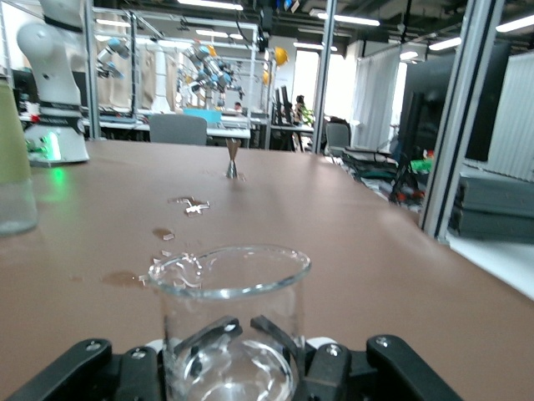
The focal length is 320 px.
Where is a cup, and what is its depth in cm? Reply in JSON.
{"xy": [232, 298], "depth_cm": 9.3}
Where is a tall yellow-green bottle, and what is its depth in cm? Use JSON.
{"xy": [17, 200], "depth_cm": 51.3}
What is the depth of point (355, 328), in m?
0.365
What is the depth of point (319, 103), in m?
1.685
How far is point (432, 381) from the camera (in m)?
0.083
